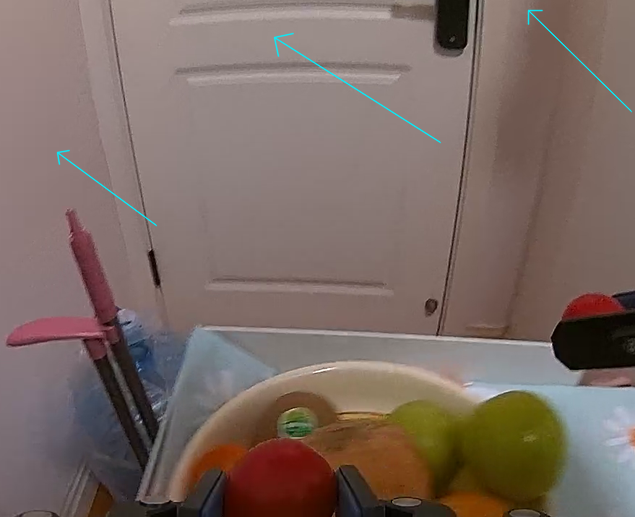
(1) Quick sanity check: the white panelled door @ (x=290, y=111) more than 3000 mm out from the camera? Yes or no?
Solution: No.
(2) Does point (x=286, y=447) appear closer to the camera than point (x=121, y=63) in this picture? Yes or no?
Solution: Yes.
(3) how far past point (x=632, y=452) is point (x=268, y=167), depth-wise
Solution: 931 mm.
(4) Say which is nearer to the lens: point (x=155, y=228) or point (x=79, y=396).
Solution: Point (x=79, y=396).
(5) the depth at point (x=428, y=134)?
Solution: 1167 mm.
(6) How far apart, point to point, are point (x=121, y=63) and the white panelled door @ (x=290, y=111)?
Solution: 396 mm.
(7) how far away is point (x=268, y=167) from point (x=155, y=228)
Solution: 339 mm.
